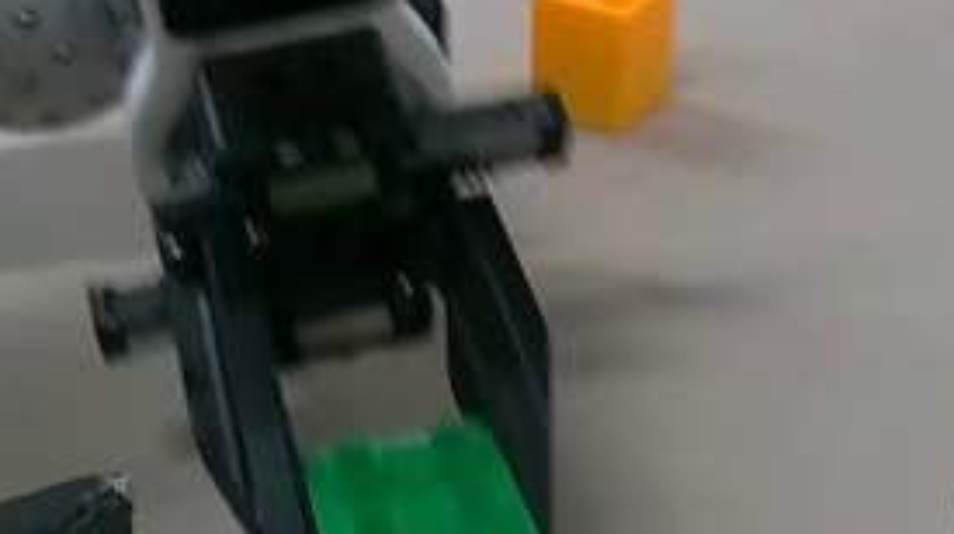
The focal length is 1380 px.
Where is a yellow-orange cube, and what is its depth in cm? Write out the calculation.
Position in the image: (601, 15)
Endpoints: (532, 38), (674, 38)
Apparent size = 674 - 532 = 142 px
True size: about 4.1 cm
Distance = focal length * true size / apparent size = 1380 * 4.1 / 142 = 39.8 cm
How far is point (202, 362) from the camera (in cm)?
25.5
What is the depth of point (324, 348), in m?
0.288
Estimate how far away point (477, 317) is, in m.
0.264
